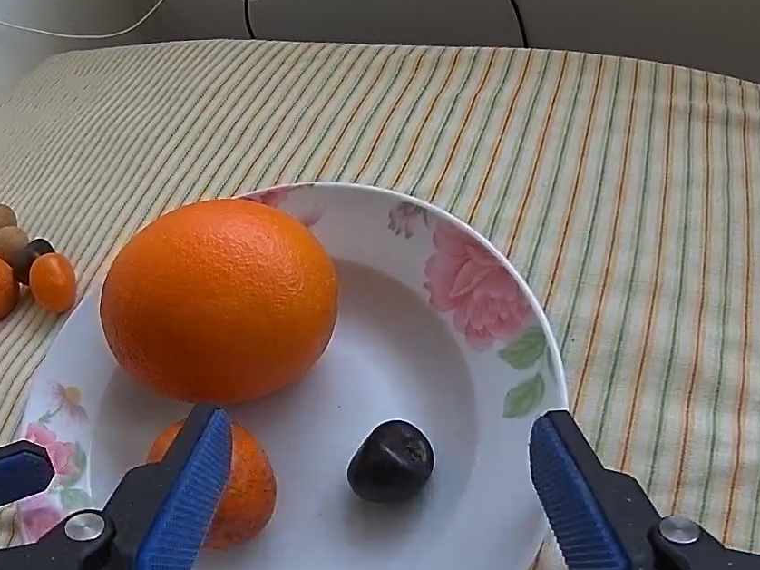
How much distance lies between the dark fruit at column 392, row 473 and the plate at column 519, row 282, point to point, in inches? The direct distance between the dark fruit at column 392, row 473 and the plate at column 519, row 282 works out to 2.6in.
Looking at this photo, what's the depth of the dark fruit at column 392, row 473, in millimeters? The range from the camera to the dark fruit at column 392, row 473 is 145mm.
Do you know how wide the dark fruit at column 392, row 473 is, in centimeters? To fit around the dark fruit at column 392, row 473, the fingers should spread 2.1cm.
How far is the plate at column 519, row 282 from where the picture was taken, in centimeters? The estimated depth of the plate at column 519, row 282 from the camera is 16.0cm.
